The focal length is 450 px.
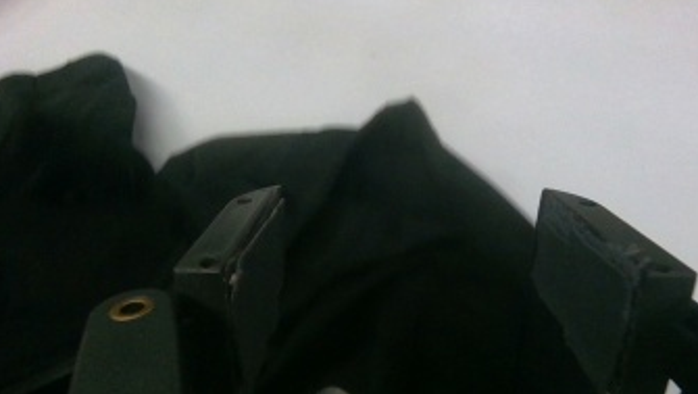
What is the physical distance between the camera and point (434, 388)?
0.151 metres

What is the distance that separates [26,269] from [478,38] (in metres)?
0.261

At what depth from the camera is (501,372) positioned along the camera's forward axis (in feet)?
0.493

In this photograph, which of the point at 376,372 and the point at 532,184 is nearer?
the point at 376,372

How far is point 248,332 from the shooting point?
7.6cm

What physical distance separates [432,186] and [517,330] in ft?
0.221

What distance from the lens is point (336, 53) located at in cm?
27.2

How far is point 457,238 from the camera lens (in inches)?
7.13

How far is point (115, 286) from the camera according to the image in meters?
0.200

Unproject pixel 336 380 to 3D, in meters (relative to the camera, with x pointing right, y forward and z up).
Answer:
(-0.004, 0.154, -0.062)

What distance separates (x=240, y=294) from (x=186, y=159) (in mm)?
171

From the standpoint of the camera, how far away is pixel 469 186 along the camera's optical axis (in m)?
0.193

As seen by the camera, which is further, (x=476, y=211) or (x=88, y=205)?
(x=88, y=205)

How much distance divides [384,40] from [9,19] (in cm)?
27.7

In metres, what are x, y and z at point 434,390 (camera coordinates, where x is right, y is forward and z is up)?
(0.029, 0.150, -0.065)

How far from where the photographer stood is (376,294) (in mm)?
171

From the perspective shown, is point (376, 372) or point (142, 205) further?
point (142, 205)

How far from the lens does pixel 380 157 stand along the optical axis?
0.207m

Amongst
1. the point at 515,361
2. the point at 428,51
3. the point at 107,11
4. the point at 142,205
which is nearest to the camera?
the point at 515,361

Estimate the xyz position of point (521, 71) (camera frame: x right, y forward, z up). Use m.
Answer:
(0.095, 0.245, 0.069)

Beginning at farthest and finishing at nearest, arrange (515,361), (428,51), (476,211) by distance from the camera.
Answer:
1. (428,51)
2. (476,211)
3. (515,361)

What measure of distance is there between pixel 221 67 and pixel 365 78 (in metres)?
0.089

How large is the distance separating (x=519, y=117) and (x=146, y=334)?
210 millimetres
